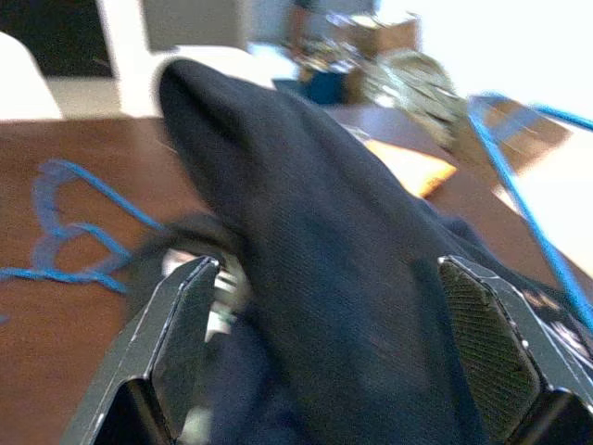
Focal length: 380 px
> From the camera, how far is the spot at pixel (69, 227) in m?
Approximately 0.380 metres
> depth from camera for the spot at pixel (24, 93)
Report lengths in m.
Approximately 0.691 metres
> How much farther from the viewer is the spot at pixel (492, 200) than the spot at pixel (113, 264) in m?
Approximately 0.146 metres
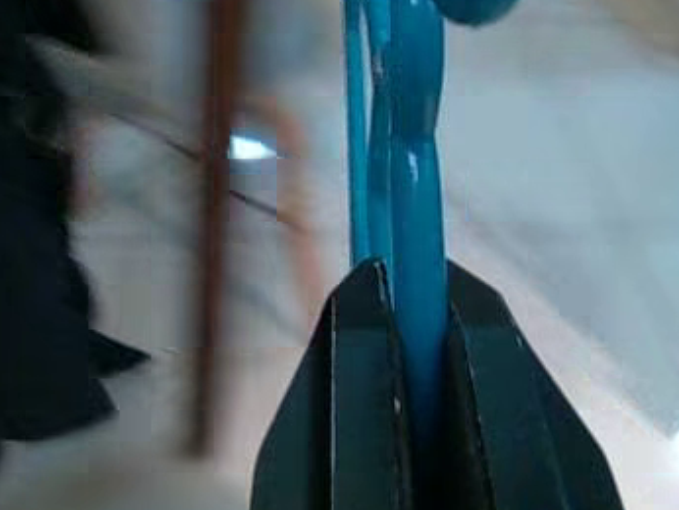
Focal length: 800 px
> From the camera, how far is the spot at pixel (303, 481) in m?
Approximately 0.072 metres
> depth from camera for the spot at pixel (524, 491)
Report lengths in m.
Approximately 0.068 metres
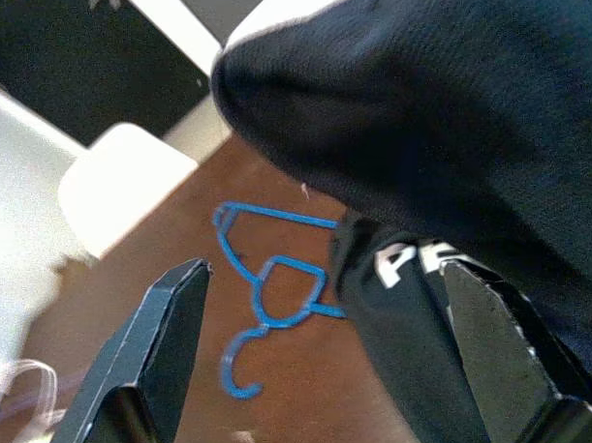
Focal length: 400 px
> From the camera, how far is the spot at pixel (102, 362) in m?
Approximately 0.071 metres
> depth from camera for the spot at pixel (527, 176)
Report lengths in m.
Approximately 0.084 metres
